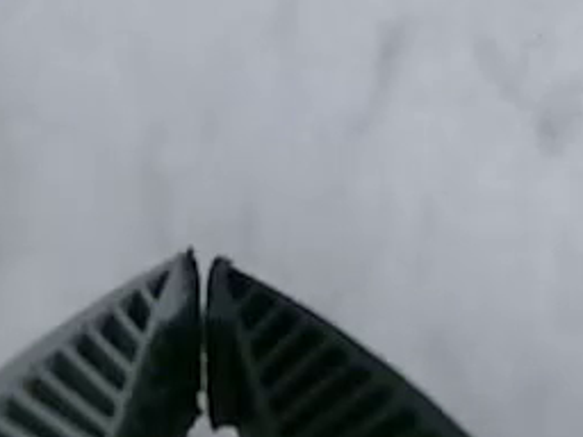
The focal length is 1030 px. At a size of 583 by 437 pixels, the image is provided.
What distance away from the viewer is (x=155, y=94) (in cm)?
17.0

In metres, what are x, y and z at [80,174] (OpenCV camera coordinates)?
(-0.035, -0.007, 0.168)

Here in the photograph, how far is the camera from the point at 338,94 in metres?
0.175

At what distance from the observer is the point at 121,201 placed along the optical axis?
6.66 inches

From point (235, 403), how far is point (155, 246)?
0.190 ft

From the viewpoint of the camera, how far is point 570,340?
0.182 meters

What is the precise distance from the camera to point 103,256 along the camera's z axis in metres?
0.169

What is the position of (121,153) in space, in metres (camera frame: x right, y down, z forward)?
(-0.028, -0.011, 0.169)

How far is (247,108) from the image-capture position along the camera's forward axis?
172 millimetres

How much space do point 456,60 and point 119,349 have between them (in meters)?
0.090

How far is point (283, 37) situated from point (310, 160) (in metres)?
0.022

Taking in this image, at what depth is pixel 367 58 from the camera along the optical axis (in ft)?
0.577

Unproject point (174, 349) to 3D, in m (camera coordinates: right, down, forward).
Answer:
(-0.013, 0.015, 0.118)

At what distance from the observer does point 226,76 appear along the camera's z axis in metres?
0.172

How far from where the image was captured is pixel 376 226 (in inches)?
6.94

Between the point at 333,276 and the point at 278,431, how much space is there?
0.241 ft

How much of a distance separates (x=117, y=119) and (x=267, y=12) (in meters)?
0.031
